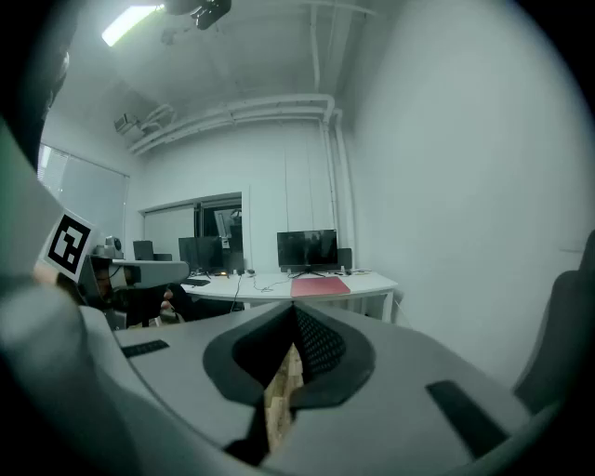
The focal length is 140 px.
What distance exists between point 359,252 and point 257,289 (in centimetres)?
124.8

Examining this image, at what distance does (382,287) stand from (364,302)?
83.1 centimetres

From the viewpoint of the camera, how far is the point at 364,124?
1365 mm

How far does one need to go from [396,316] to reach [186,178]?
10.296 ft

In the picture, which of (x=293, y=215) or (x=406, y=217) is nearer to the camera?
(x=406, y=217)

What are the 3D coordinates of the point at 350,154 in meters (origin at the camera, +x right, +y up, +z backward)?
(0.752, 1.076, -1.704)

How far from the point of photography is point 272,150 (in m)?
1.731

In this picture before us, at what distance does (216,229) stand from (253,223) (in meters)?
0.695

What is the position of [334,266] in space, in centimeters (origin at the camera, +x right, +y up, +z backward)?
(43.4, -37.2, -153.9)

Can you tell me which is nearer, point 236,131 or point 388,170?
point 388,170

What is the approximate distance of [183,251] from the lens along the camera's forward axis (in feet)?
4.699

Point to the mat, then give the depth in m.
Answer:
(320,286), 1.099 m

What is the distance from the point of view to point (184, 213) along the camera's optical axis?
184.5 cm

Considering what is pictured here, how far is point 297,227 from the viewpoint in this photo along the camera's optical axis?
5.557 ft

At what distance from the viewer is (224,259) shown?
5.182ft

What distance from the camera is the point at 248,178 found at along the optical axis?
1.717 m

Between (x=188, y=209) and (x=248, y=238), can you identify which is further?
(x=188, y=209)

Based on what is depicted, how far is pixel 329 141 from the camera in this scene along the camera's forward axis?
166.7 cm
